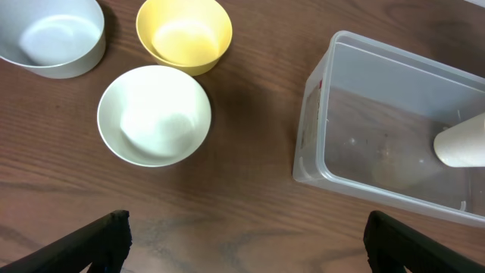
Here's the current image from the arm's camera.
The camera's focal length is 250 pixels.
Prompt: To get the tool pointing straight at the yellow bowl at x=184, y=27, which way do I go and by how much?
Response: Left by 8.7 cm, up by 5.8 cm.

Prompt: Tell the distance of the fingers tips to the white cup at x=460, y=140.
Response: ~38.2 cm.

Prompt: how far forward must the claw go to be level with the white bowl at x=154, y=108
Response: ~22.5 cm.

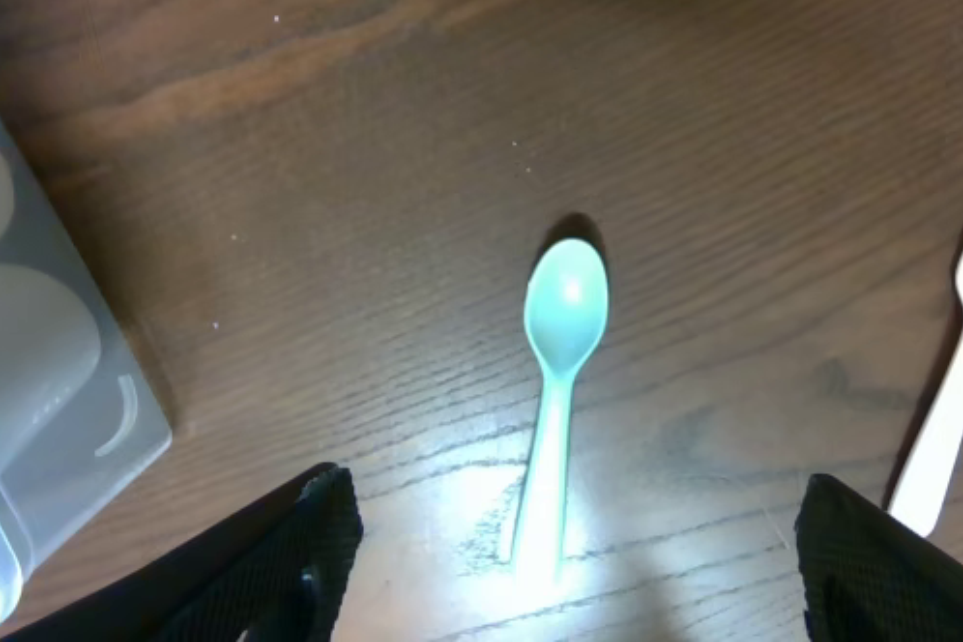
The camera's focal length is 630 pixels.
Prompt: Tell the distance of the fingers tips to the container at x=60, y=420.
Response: ~21.3 cm.

